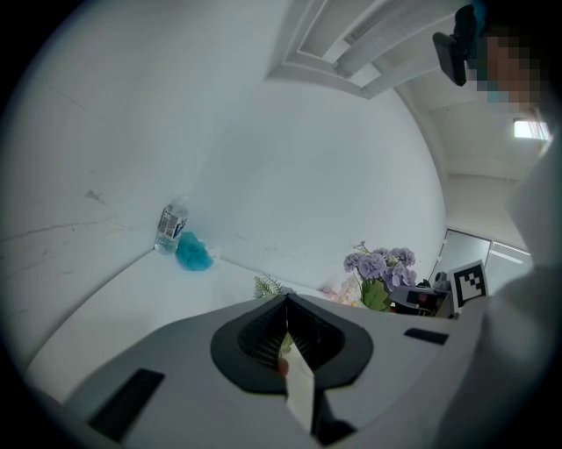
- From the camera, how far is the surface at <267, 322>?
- 7.5 centimeters
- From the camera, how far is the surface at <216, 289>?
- 34.8 centimeters
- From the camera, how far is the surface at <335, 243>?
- 69.1 centimeters
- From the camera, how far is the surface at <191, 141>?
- 31.6 centimeters
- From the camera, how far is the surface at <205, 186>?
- 46.0 centimeters
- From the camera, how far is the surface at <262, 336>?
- 7.0 centimeters
